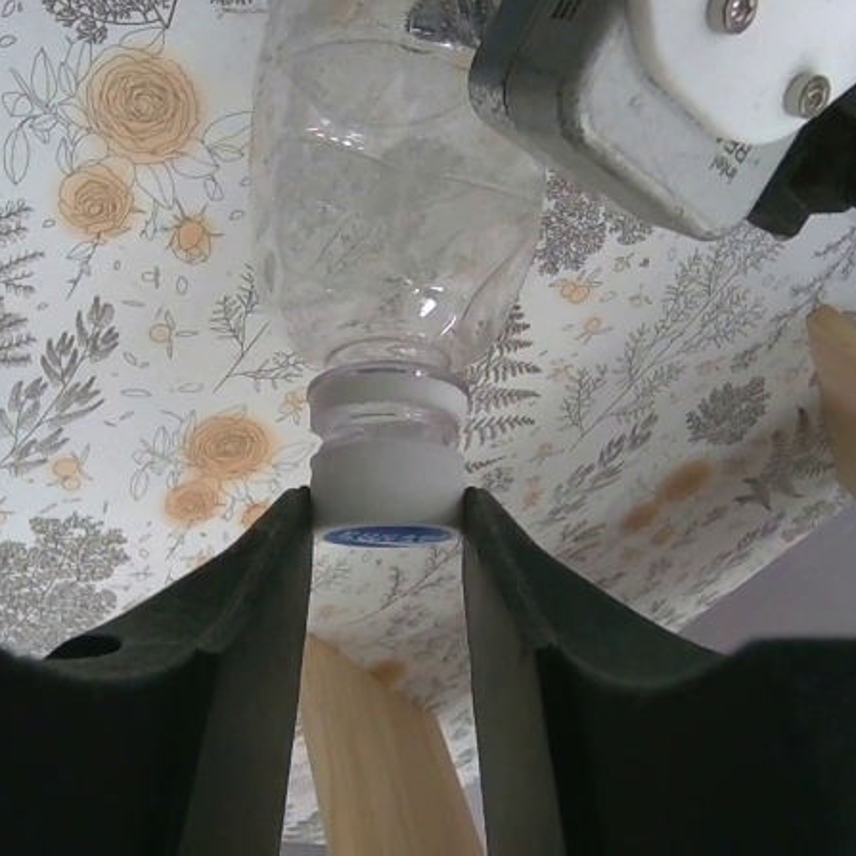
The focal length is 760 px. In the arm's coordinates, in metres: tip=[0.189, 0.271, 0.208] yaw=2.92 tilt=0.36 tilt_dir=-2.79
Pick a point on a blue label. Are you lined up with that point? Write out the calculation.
Blue label: at (401, 535)
Going straight down, the gripper lands at: (246, 155)
Gap right in the picture ~ -0.002 m
Gap up in the picture ~ 0.009 m, ignoring height (the point only appears below the landing spot because of the viewpoint)
Picture right, in the arm's axes = (cos(yaw), sin(yaw)) = (cos(2.92), sin(2.92)) = (-0.976, 0.220)
Picture up, in the arm's axes = (-sin(yaw), cos(yaw)) = (-0.220, -0.976)
Move = gap right * picture right + gap up * picture up = -0.002 * (-0.976, 0.220) + 0.009 * (-0.220, -0.976) = (0.000, -0.009) m
Target = tip + move = (0.189, 0.271) + (0.000, -0.009) = (0.189, 0.262) m
Length of the move = sqrt(0.000**2 + (-0.009)**2) = 0.009 m
Lined up (within 0.02 m)? 0.009 < 0.02, so yes
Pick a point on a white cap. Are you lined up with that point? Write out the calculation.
White cap: at (387, 491)
Going straight down, the gripper lands at: (246, 155)
Gap right in the picture ~ -0.004 m
Gap up in the picture ~ 0.019 m, ignoring height (the point only appears below the landing spot because of the viewpoint)
Picture right, in the arm's axes = (cos(yaw), sin(yaw)) = (cos(2.92), sin(2.92)) = (-0.976, 0.220)
Picture up, in the arm's axes = (-sin(yaw), cos(yaw)) = (-0.220, -0.976)
Move = gap right * picture right + gap up * picture up = -0.004 * (-0.976, 0.220) + 0.019 * (-0.220, -0.976) = (0.000, -0.019) m
Target = tip + move = (0.189, 0.271) + (0.000, -0.019) = (0.189, 0.252) m
Length of the move = sqrt(0.000**2 + (-0.019)**2) = 0.019 m
Lined up (within 0.02 m)? 0.019 < 0.02, so yes
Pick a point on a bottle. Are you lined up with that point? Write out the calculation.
Bottle: at (397, 209)
Going straight down, the gripper lands at: (246, 155)
Gap right in the picture ~ 0.009 m
Gap up in the picture ~ 0.050 m, ignoring height (the point only appears below the landing spot because of the viewpoint)
Picture right, in the arm's axes = (cos(yaw), sin(yaw)) = (cos(2.92), sin(2.92)) = (-0.976, 0.220)
Picture up, in the arm's axes = (-sin(yaw), cos(yaw)) = (-0.220, -0.976)
Move = gap right * picture right + gap up * picture up = 0.009 * (-0.976, 0.220) + 0.050 * (-0.220, -0.976) = (-0.020, -0.047) m
Target = tip + move = (0.189, 0.271) + (-0.020, -0.047) = (0.169, 0.224) m
Length of the move = sqrt((-0.020)**2 + (-0.047)**2) = 0.051 m
Lined up (within 0.02 m)? 0.051 >= 0.02, so no
